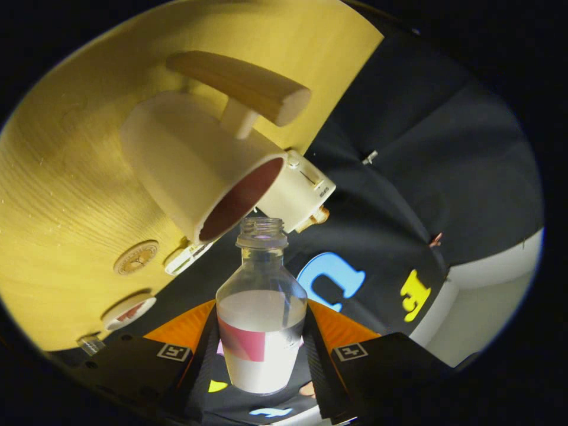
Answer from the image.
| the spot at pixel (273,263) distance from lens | 11.3 cm |
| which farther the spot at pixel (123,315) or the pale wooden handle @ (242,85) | the spot at pixel (123,315) |
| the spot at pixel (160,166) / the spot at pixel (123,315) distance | 45.7 cm |
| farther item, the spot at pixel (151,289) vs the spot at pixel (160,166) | the spot at pixel (151,289) |
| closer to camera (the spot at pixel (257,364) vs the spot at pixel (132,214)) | the spot at pixel (257,364) |
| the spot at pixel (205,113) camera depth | 9.7 cm |
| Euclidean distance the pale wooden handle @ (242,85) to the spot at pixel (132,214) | 20.0 cm |
